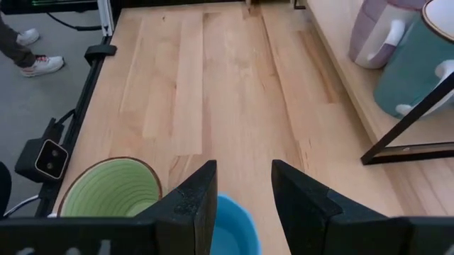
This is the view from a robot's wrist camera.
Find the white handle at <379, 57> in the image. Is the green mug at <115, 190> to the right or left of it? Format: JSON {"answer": "left"}
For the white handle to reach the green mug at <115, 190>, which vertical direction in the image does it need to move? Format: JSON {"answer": "down"}
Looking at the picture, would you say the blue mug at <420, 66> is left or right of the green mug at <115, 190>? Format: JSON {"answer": "right"}
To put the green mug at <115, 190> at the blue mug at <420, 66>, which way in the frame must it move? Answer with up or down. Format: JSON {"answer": "up"}
